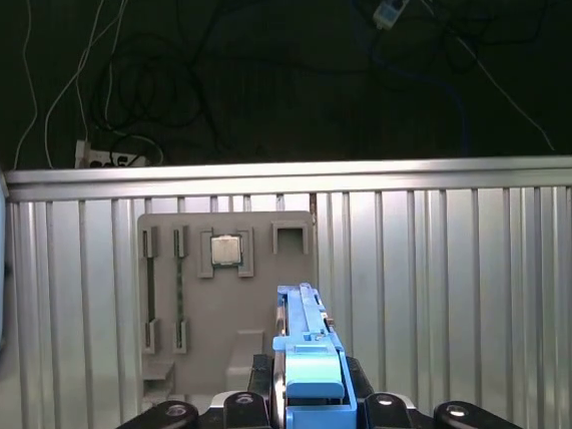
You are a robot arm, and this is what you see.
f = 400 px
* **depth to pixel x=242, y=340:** 17.3 inches
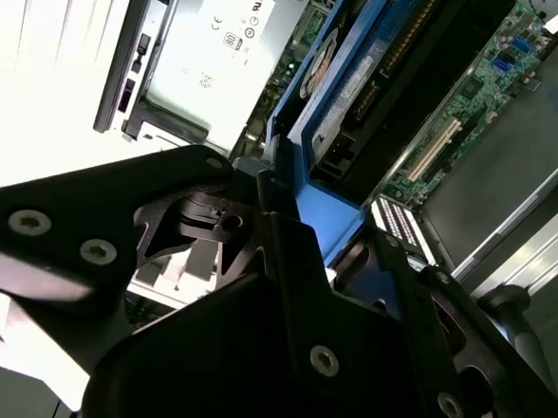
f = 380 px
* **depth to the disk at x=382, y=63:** 4.7 inches
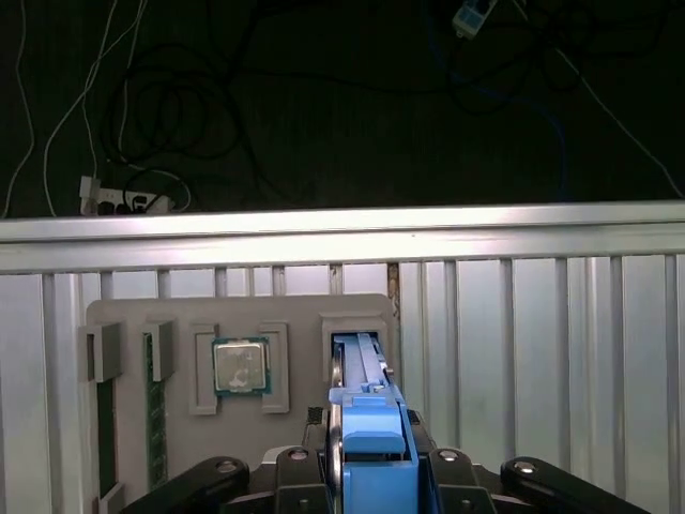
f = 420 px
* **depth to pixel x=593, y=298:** 11.8 inches
